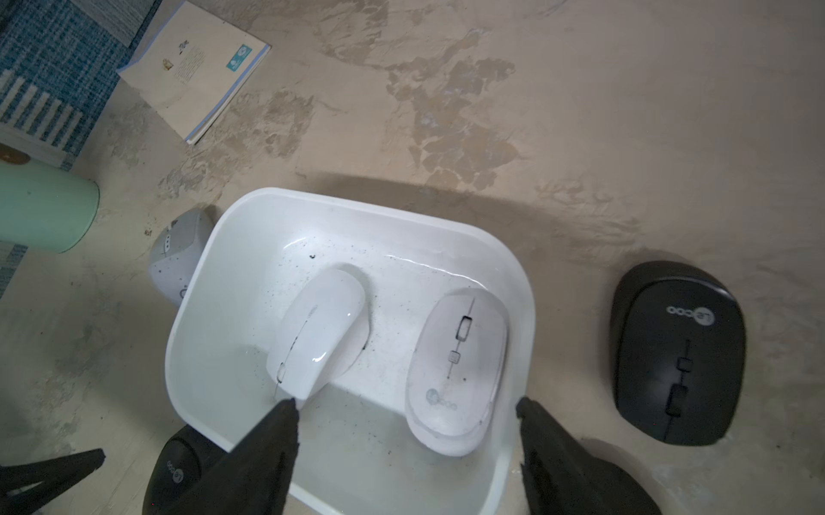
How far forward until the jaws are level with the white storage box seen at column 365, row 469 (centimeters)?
5.5 cm

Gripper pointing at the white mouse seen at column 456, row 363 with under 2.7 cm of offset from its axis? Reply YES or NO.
NO

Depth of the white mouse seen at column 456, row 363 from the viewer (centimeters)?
19.3 cm

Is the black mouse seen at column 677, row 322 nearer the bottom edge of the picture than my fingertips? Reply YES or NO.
NO

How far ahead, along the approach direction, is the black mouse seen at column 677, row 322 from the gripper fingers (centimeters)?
7.0 cm

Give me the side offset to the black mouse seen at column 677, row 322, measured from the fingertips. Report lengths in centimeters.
15.2 cm right

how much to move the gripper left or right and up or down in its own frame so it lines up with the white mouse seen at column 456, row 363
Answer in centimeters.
3.1 cm right, 5.9 cm down

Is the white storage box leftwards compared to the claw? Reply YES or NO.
YES

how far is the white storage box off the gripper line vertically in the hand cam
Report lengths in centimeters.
12.6 cm down

